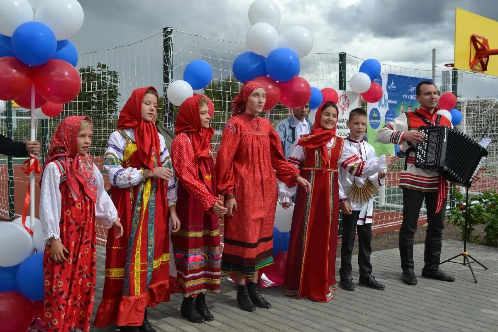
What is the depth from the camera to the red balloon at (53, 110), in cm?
598.8
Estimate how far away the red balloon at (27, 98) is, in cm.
412.5
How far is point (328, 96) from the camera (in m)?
6.398
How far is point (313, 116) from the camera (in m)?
6.469
